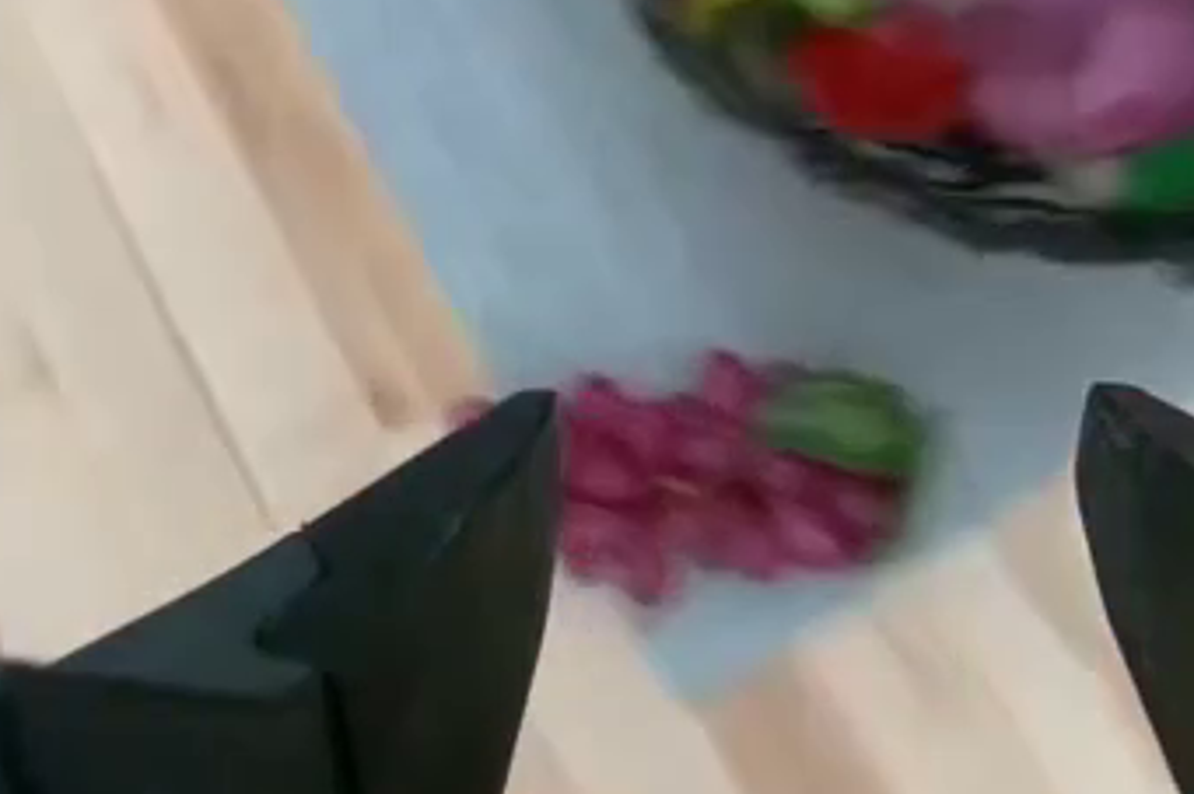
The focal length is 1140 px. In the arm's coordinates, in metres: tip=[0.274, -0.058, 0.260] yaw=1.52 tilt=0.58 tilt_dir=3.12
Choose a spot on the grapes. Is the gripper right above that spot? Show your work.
Grapes: at (705, 466)
Spot straight below the gripper: (757, 475)
Gap right in the picture ≈ -0.016 m
Gap up in the picture ≈ 0.003 m
Picture right, in the arm's axes = (cos(yaw), sin(yaw)) = (cos(1.52), sin(1.52)) = (0.051, 0.999)
Picture up, in the arm's axes = (-sin(yaw), cos(yaw)) = (-0.999, 0.051)
Move = gap right · picture right + gap up · picture up = -0.016 · (0.051, 0.999) + 0.003 · (-0.999, 0.051) = (-0.004, -0.016) m
Goal = tip + move = (0.274, -0.058) + (-0.004, -0.016) = (0.270, -0.074) m
Distance to move = √((-0.004)² + (-0.016)²) = 0.016 m
Lined up (within 0.02 m)? 0.016 < 0.02, so yes
